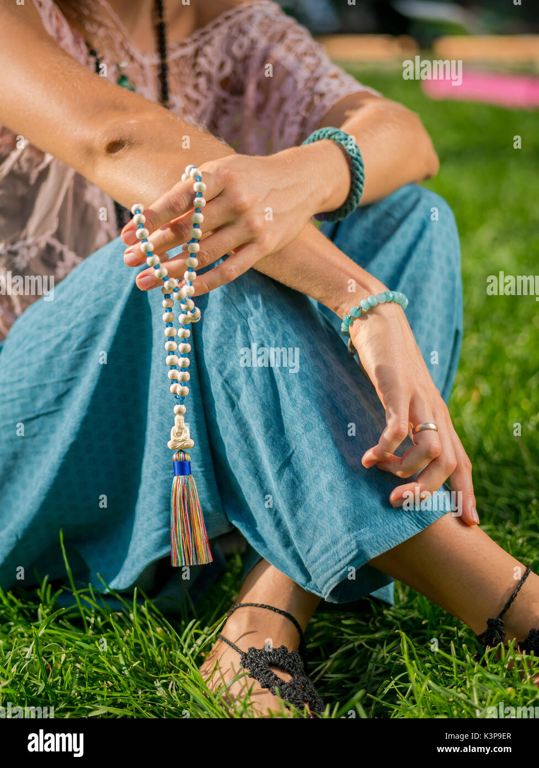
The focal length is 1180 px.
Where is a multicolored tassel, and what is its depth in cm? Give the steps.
Location: (186, 517)
Endpoints: (180, 451), (192, 564)
Size in pixels = sqrt((192 - 180)^2 + (564 - 451)^2) = 114 px
True size ≈ 10.2 cm
Depth = focal length * true size / size in pixels = 1180 * 10.2 / 114 = 105.6 cm
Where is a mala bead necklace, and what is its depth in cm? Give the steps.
Location: (177, 377)
Endpoints: (186, 168), (186, 564)
Size in pixels = 564 - 168 = 396 px
True size ≈ 35.2 cm
Depth = focal length * true size / size in pixels = 1180 * 35.2 / 396 = 104.9 cm
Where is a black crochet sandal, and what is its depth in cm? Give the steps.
Location: (285, 663)
Endpoints: (232, 605), (317, 714)
Size in pixels = sqrt((317 - 232)^2 + (714 - 605)^2) = 138 px
True size ≈ 12.5 cm
Depth = focal length * true size / size in pixels = 1180 * 12.5 / 138 = 106.9 cm
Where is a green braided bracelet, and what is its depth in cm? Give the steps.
Location: (355, 171)
Endpoints: (337, 128), (348, 215)
Size in pixels = sqrt((348 - 337)^2 + (215 - 128)^2) = 88 px
True size ≈ 8.6 cm
Depth = focal length * true size / size in pixels = 1180 * 8.6 / 88 = 115.3 cm
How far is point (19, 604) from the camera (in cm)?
118.5
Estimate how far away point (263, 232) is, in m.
1.041
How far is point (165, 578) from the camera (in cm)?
120.9
